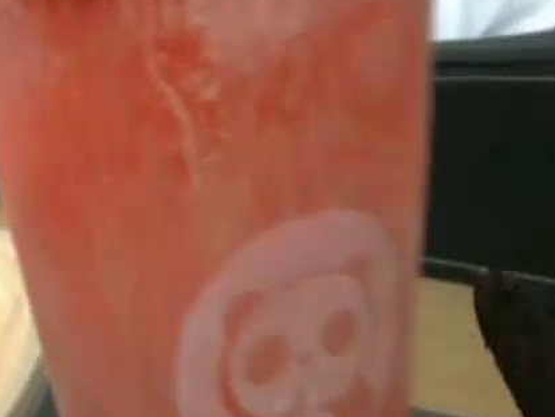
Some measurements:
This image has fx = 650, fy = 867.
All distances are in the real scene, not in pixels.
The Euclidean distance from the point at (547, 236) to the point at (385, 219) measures 293 millimetres.
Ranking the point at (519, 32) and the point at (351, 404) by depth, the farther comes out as the point at (519, 32).
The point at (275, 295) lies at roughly 86 millimetres from the camera.
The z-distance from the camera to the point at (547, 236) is 362 millimetres.
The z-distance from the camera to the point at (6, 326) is 280 millimetres.
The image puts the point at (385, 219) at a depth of 94 millimetres.
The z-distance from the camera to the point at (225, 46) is 75 millimetres.
